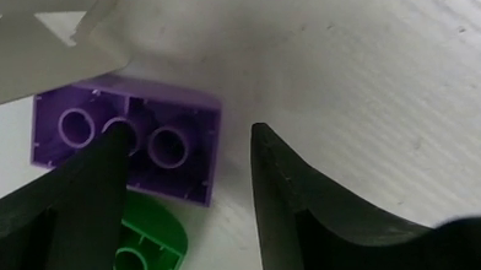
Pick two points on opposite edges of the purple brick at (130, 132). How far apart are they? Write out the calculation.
Actual span ≈ 6.2 cm
Endpoints: (34, 113), (217, 151)
Span in pixels = sqrt((217 - 34)^2 + (151 - 113)^2) = 187 px
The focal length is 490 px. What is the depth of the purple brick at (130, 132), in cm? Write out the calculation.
Distance = focal length * actual span / span in pixels = 490 * 6.2 / 187 = 16.2 cm
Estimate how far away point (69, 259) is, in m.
0.08
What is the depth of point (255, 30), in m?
0.16
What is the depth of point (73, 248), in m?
0.09
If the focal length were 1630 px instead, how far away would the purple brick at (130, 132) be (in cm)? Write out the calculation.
Distance = focal length * actual span / span in pixels = 1630 * 6.2 / 187 = 54.0 cm
